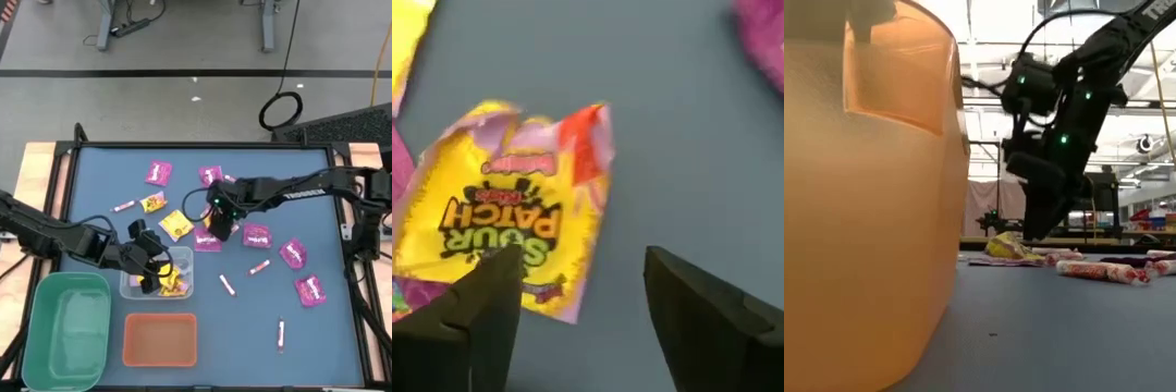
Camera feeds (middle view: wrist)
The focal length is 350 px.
farther object (the spot at (755,194) | the yellow packet at pixel (498,222)) ... spot at (755,194)
3D distance between the yellow packet at pixel (498,222) and the spot at (755,194) (inches) ... 3.8
the spot at (681,130) to the spot at (607,272) straight line (inches) ... 2.4
the spot at (607,272) depth (inches) ... 5.2
the spot at (406,374) or the spot at (549,205) farther away ... spot at (549,205)
